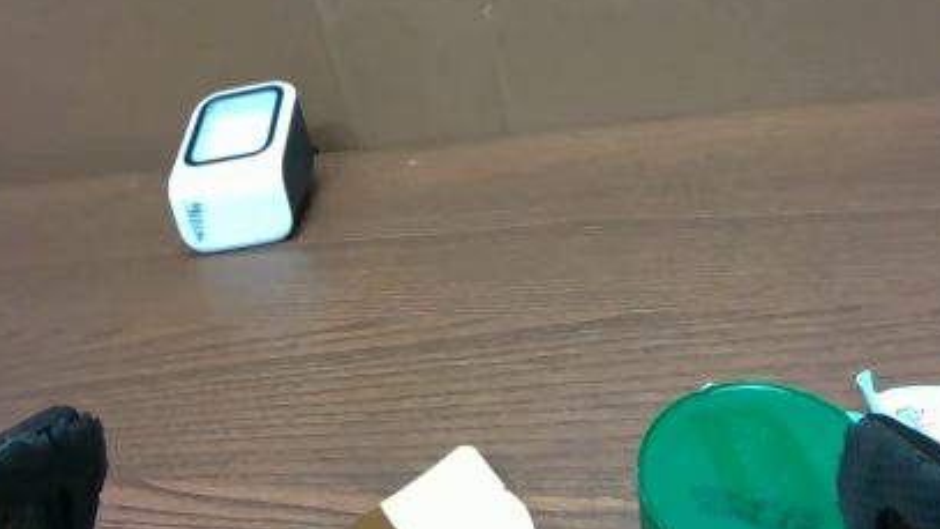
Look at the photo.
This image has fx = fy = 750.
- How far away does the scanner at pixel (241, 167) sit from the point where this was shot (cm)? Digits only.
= 54.6
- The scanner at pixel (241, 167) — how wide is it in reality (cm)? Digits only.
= 11.9
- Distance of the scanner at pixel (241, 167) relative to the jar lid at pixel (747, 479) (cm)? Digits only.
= 43.6
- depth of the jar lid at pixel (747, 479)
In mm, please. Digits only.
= 197
